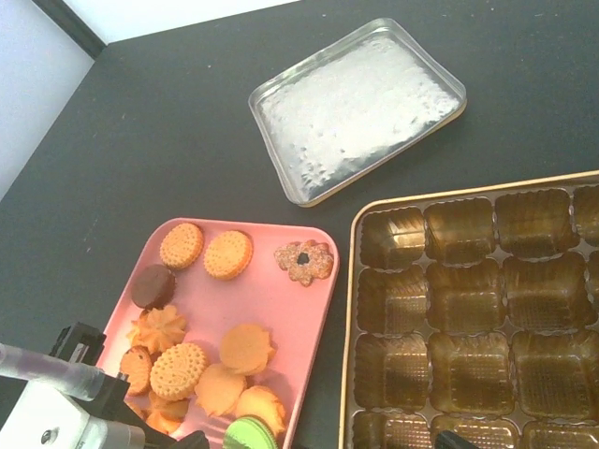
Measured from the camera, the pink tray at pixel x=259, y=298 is 0.344 m away.
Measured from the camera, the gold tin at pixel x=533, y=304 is 0.235 m away.
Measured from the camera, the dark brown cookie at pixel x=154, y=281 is 0.383 m away.
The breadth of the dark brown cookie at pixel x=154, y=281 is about 0.044 m.
